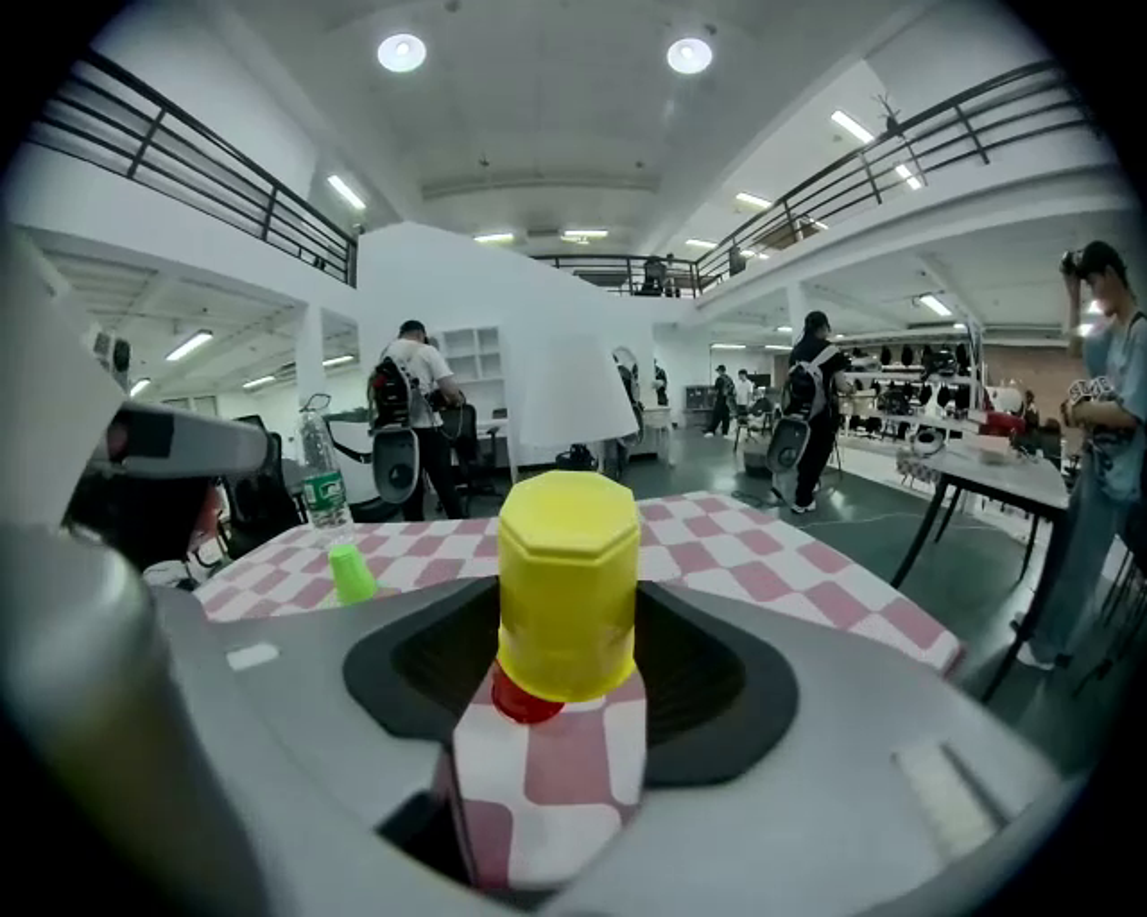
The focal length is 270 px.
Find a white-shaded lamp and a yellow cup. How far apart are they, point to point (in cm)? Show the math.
White-shaded lamp: pixel (576, 400), depth ≈ 38.9 cm
Yellow cup: pixel (567, 527), depth ≈ 7.6 cm
Gap in the image plane ≈ 9.6 cm
Depth gap = 38.9 − 7.6 = 31.3 cm
Total distance = √(gap in the image plane² + depth gap²) = √(9.6² + 31.3²) = 32.7 cm
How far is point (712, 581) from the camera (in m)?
0.323
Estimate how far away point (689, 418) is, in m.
5.621
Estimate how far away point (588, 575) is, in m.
0.073
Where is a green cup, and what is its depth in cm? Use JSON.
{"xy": [348, 565], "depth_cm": 30.5}
